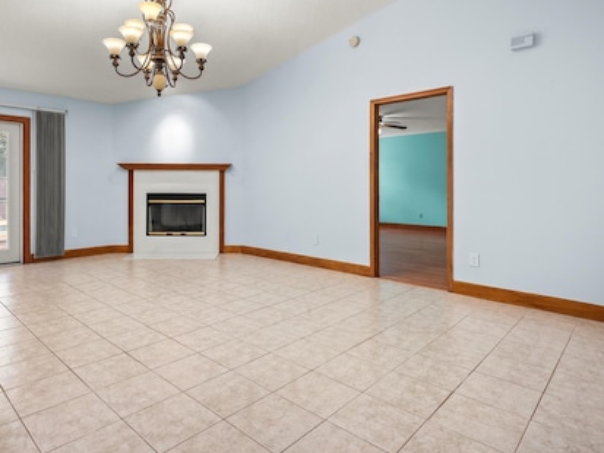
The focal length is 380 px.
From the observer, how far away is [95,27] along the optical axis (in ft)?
11.3

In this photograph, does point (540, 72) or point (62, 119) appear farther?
point (62, 119)

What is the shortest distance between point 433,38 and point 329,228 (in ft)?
8.04

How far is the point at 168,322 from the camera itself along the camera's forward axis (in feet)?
10.1

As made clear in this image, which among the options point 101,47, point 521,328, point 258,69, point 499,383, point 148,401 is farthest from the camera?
point 258,69

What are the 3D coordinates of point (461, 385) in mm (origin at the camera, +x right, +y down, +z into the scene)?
(837, 843, 2285)

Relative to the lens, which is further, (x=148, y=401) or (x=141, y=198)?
(x=141, y=198)

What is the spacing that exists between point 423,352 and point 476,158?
2.08 metres

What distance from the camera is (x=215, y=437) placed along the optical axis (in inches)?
67.1

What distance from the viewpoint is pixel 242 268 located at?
516 centimetres

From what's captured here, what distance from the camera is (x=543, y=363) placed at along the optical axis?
2617mm

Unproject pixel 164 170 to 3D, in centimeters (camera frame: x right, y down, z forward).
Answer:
(-228, -93, 600)

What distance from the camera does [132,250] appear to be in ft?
20.4

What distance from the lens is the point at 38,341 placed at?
8.48ft

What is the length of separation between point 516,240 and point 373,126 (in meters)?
1.85

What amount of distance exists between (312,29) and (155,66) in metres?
2.28

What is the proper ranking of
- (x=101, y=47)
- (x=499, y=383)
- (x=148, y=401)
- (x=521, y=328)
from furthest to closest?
1. (x=101, y=47)
2. (x=521, y=328)
3. (x=499, y=383)
4. (x=148, y=401)

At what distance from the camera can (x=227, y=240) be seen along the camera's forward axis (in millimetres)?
6250

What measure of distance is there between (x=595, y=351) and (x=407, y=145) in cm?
825

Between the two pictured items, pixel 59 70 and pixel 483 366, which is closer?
pixel 483 366

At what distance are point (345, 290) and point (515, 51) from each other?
272 centimetres

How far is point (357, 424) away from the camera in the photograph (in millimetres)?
1867

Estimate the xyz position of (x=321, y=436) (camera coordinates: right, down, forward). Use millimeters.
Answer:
(64, 894, 1763)
